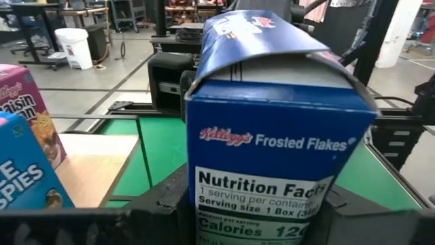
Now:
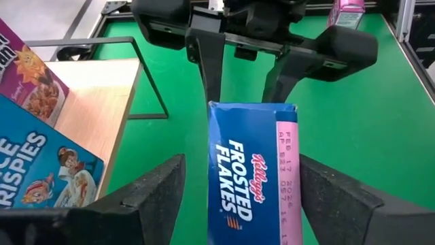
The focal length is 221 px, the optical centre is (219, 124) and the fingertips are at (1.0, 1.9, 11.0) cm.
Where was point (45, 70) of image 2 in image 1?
[53, 133]
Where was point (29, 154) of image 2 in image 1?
[23, 184]
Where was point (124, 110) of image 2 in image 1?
[115, 175]
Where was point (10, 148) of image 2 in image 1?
[11, 172]
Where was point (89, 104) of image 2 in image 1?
[82, 168]
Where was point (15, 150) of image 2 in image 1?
[14, 175]
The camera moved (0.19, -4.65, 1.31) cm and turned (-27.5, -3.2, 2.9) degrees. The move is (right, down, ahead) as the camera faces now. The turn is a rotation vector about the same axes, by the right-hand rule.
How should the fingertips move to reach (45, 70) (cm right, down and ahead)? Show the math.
Match in image 1: (53, 133)
Lens distortion: small
Corrected for the turn = (53, 133) rotated by (27.5, 3.2, -2.9) degrees = (56, 31)
Parallax in y = 31 - 70 = -39 px
Pixels from centre = 31 - 124 = -93 px
Depth = (focal length · move down - pixels from centre · move ahead) / parallax = (221 · (-4.65) - (-93) · 1.31) / (-39) = (-1027.65 - (-121.83)) / (-39) = -905.82 / (-39) = 23.2 cm
Right of the camera ≈ -18.6 cm
Down from the camera ≈ -5.8 cm
From the fingertips = (right, down, depth) - fingertips = (-18.6, -5.8, 23.2) - (1.0, 1.9, 11.0) = (-19.6, -7.7, 12.2) cm
Would closing now pinch that exact spot? no
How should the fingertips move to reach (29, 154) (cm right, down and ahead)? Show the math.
Match in image 1: (23, 184)
Lens distortion: small
Corrected for the turn = (23, 184) rotated by (27.5, 3.2, -2.9) degrees = (48, 85)
Parallax in y = 85 - 154 = -69 px
Pixels from centre = 85 - 124 = -39 px
Depth = (focal length · move down - pixels from centre · move ahead) / parallax = (221 · (-4.65) - (-39) · 1.31) / (-69) = (-1027.65 - (-51.09)) / (-69) = -976.56 / (-69) = 14.2 cm
Right of the camera ≈ -12.4 cm
Down from the camera ≈ 2.0 cm
From the fingertips = (right, down, depth) - fingertips = (-12.4, 2.0, 14.2) - (1.0, 1.9, 11.0) = (-13.4, 0.1, 3.2) cm
Would closing now pinch that exact spot? no
